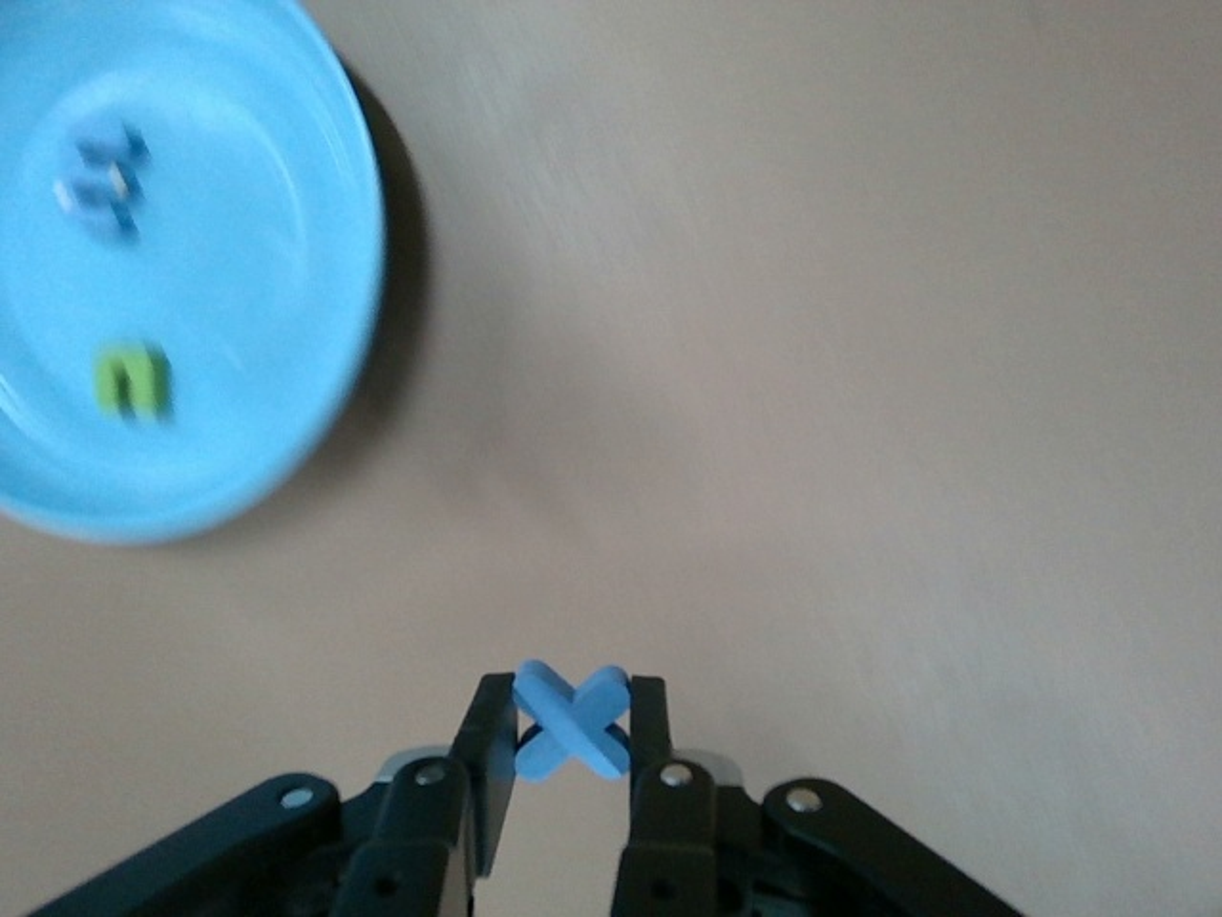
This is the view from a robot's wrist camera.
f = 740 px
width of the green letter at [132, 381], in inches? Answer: 1.0 in
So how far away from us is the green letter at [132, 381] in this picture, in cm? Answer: 26.0 cm
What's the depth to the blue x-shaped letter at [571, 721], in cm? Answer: 14.5 cm
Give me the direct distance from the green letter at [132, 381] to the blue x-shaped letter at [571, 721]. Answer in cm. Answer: 21.4 cm
